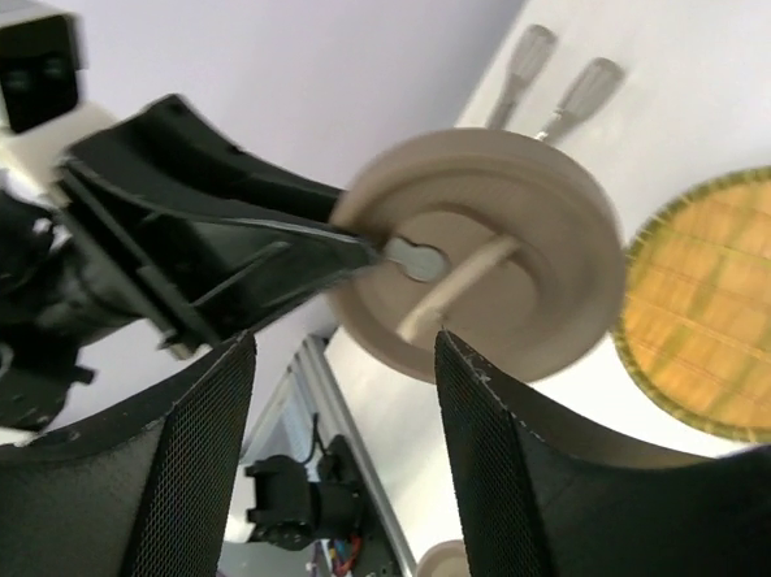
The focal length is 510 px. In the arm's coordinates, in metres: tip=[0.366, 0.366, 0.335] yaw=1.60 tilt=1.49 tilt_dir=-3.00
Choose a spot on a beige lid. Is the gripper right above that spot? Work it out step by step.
Beige lid: pixel (486, 196)
Spot straight below the gripper: (768, 465)
Offset right in the picture ≈ 0.030 m, ignoring height (the point only appears left of the landing spot because of the viewpoint)
Offset up in the picture ≈ 0.053 m
Picture right, in the arm's axes = (cos(yaw), sin(yaw)) = (cos(1.60), sin(1.60)) = (-0.029, 1.000)
Picture up, in the arm's axes = (-sin(yaw), cos(yaw)) = (-1.000, -0.029)
Move = offset right * picture right + offset up * picture up = 0.030 * (-0.029, 1.000) + 0.053 * (-1.000, -0.029) = (-0.054, 0.028) m
Target = tip + move = (0.366, 0.366) + (-0.054, 0.028) = (0.312, 0.394) m
Length of the move = sqrt((-0.054)^2 + 0.028^2) = 0.061 m
Lined up (within 0.02 m)? 0.061 >= 0.02, so no
